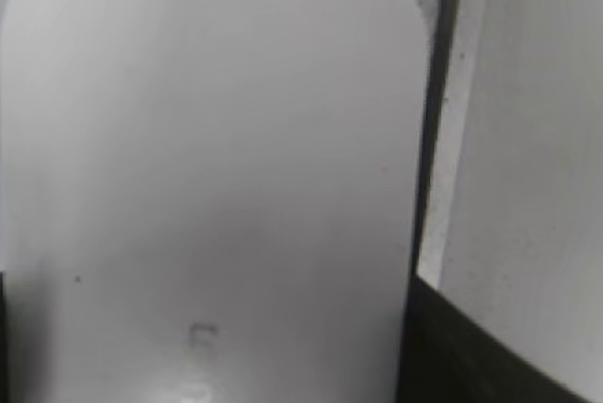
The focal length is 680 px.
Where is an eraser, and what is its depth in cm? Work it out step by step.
Pixel: (202, 143)
Edges: (4, 234), (411, 234)
Size in pixels = 411 - 4 = 407 px
True size ~ 6.1 cm
Distance = focal length * true size / size in pixels = 680 * 6.1 / 407 = 10.2 cm
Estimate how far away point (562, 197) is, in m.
0.141
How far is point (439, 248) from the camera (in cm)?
14.0
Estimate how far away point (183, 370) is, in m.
0.104
